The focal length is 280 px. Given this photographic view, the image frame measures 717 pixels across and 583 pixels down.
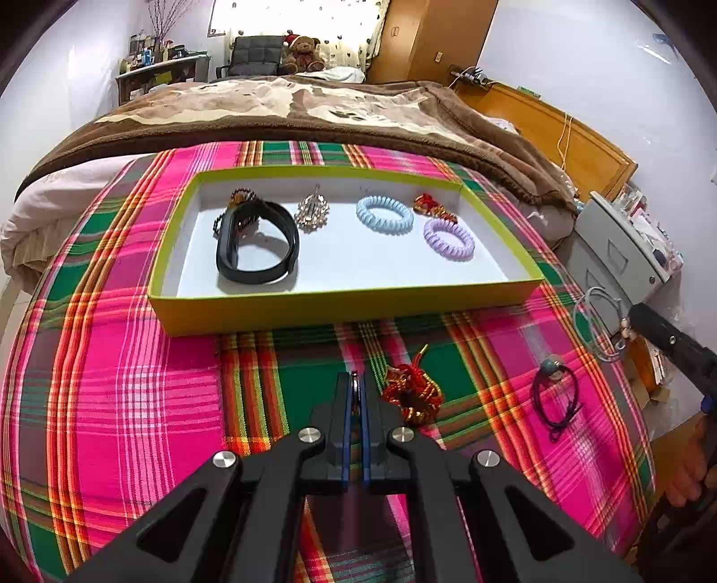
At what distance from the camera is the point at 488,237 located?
9.77 inches

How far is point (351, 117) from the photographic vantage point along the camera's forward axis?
0.74 m

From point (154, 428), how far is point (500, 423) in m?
0.19

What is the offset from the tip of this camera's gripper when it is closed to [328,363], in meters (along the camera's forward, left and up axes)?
(0.015, 0.013, 0.006)

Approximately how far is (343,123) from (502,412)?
31.74 inches

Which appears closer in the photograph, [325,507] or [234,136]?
[325,507]

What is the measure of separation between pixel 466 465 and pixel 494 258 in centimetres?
22.8

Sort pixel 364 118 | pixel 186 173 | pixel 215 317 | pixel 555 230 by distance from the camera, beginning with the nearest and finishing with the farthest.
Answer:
pixel 215 317 → pixel 186 173 → pixel 555 230 → pixel 364 118

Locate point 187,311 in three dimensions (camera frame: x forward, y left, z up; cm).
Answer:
(11.7, 8.1, -0.1)

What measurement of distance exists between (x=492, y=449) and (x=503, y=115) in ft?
6.02

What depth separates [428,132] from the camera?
2.389 ft

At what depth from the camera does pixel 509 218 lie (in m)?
0.32

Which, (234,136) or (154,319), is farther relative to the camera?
(234,136)

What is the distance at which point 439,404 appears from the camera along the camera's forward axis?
0.13 metres

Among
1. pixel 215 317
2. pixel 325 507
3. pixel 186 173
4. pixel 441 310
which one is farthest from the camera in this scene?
pixel 186 173

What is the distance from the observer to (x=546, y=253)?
0.961ft

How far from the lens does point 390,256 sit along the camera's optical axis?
209 mm

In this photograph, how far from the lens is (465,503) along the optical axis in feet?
0.20

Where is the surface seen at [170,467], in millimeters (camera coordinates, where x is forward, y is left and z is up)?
(91, 85, -73)

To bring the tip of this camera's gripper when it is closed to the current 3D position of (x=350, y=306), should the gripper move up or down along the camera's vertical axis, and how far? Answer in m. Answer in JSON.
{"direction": "up", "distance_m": 0.036}

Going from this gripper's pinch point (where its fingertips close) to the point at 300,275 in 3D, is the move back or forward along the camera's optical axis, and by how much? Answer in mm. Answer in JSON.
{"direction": "forward", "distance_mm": 47}

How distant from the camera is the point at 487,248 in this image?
0.823 feet

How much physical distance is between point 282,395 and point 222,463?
67 millimetres

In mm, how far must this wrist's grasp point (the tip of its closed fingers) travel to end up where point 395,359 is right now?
36

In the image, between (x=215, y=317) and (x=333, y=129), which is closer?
(x=215, y=317)

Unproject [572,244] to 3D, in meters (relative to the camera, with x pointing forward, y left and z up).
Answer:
(0.724, -0.768, 0.226)

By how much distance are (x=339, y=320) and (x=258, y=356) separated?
5.0 centimetres
